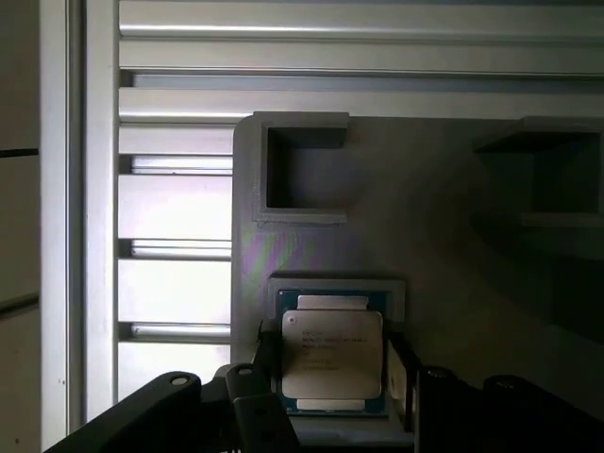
Quick sanity check: the cpu at 332,354 more than 8cm out from the camera? Answer in JSON. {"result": true}
How far is it from the cpu at 332,354 over to pixel 331,362? Use cm. Answer in JSON. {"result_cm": 0.4}
Could you check if pixel 25,356 is closer to the camera than 50cm? Answer in JSON. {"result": false}
What's the distance from my viewpoint to pixel 486,163? Use cm. Answer in JSON. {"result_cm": 16.5}
Distance between pixel 482,364 and pixel 486,163 please
Use cm. Answer in JSON. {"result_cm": 9.1}
